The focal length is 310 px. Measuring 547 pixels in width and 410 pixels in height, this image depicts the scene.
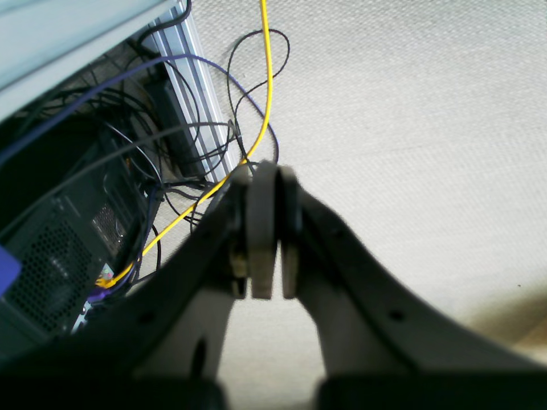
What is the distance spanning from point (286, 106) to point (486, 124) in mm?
431

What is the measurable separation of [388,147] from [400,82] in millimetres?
138

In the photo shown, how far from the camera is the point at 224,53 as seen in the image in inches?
22.92

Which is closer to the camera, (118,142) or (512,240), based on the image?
(118,142)

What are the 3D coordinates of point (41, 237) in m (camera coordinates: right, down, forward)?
(-0.297, 0.042, 0.398)

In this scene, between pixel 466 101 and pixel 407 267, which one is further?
pixel 407 267

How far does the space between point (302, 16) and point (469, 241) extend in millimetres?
723

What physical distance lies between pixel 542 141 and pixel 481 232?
26.6cm

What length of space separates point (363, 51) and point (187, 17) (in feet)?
1.058

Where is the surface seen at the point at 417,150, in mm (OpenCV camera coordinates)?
(320, -121, 694)

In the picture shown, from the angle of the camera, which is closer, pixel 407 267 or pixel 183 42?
pixel 183 42

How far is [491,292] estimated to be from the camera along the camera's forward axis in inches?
39.23

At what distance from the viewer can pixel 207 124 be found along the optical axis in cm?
62.7

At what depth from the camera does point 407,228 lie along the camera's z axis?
826mm

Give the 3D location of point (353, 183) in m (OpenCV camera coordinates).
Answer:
(0.190, -0.052, 0.739)

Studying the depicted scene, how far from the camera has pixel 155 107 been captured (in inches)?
24.84

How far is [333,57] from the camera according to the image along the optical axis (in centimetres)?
58.2

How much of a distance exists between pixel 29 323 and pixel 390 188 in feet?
2.321

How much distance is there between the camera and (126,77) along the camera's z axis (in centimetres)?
61.3

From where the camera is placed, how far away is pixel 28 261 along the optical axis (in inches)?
14.70

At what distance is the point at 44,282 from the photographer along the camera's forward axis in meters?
0.390
